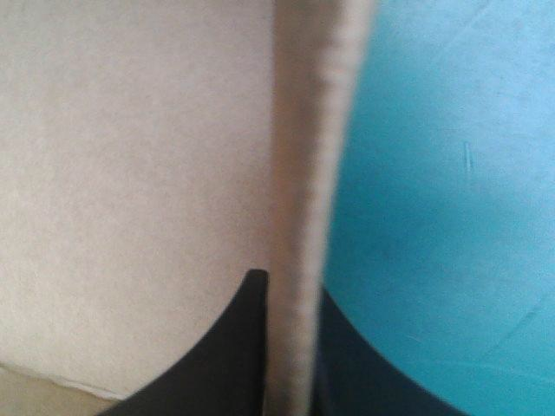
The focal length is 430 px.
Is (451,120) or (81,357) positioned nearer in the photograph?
(451,120)

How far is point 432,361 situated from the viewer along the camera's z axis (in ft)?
0.497

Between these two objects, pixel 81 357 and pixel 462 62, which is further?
pixel 81 357

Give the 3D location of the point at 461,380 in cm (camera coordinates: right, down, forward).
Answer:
(6.4, 6.7, 15.0)

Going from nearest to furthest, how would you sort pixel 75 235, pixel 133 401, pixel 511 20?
pixel 133 401, pixel 511 20, pixel 75 235

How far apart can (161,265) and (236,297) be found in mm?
67

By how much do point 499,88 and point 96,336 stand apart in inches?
6.70

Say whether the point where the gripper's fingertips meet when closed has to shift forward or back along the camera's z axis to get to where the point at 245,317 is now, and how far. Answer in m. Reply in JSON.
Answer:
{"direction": "back", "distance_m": 0.032}

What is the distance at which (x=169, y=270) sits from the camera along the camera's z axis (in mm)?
158

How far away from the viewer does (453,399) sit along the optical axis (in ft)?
0.501

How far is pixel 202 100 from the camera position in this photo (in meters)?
0.139

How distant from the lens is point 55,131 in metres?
0.155

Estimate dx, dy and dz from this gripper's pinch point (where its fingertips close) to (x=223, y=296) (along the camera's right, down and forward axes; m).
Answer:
(-0.021, 0.007, 0.033)

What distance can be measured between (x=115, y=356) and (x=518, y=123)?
0.168m

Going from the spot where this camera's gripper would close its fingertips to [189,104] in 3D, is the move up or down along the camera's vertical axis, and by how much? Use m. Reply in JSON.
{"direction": "up", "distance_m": 0.060}

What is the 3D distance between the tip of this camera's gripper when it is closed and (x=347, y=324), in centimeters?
3.6

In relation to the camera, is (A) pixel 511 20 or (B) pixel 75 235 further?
(B) pixel 75 235

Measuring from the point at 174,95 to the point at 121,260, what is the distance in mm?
66

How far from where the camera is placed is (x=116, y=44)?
0.141 meters

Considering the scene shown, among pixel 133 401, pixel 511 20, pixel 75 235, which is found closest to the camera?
pixel 133 401

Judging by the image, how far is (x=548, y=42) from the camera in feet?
0.390

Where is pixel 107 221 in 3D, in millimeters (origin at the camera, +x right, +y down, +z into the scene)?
(-62, 12, 159)

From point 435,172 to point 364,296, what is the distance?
5.0 cm

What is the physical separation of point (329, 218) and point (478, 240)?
47 mm

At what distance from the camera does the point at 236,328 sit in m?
0.086

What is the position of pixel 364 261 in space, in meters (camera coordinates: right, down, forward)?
(0.030, 0.025, 0.148)

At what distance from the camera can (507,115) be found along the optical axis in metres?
0.126
